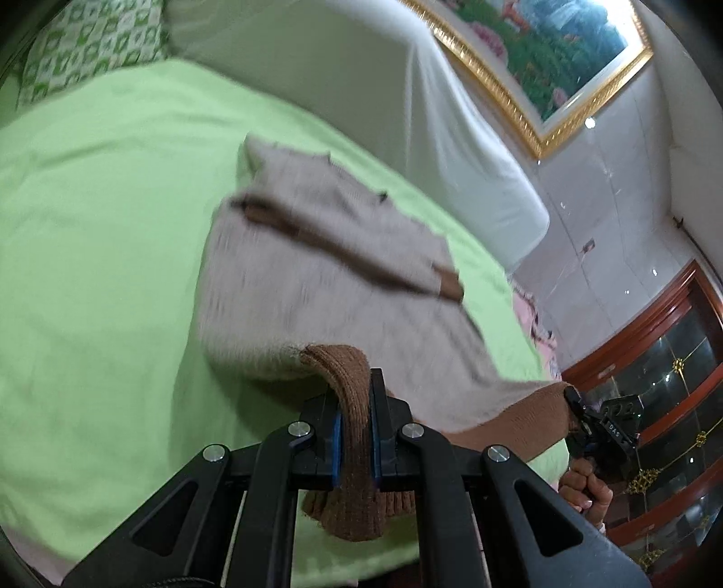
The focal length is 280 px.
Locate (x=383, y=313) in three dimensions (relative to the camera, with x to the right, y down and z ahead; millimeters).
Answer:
(38, 10, 402)

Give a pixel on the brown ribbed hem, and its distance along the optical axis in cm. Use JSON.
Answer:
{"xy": [352, 389], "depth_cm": 9.5}

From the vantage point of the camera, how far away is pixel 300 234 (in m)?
0.354

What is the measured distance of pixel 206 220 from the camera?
28.1 centimetres

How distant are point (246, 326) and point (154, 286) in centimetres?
9.6

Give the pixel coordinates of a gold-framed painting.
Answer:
(542, 59)

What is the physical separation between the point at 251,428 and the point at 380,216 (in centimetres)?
48.9

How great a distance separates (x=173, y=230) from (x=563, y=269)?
1896mm

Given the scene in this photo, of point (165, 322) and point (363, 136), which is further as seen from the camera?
point (363, 136)

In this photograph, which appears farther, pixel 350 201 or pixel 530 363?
pixel 530 363

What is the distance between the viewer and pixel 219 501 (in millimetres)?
50

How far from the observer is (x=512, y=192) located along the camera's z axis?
0.770 metres

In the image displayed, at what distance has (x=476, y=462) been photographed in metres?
0.066

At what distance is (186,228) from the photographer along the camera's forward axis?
257 mm

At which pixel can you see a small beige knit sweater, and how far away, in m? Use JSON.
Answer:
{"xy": [325, 272], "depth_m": 0.369}

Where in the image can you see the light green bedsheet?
(99, 235)

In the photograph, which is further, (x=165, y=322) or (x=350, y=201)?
(x=350, y=201)

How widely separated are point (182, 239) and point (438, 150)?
2.018ft

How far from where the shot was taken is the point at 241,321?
24.6 centimetres

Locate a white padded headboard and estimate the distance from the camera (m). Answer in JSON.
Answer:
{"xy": [406, 91], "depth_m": 0.473}

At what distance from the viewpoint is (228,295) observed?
0.821 ft

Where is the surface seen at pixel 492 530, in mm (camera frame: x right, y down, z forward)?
(33, 55, 46)

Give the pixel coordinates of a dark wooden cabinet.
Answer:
(669, 385)
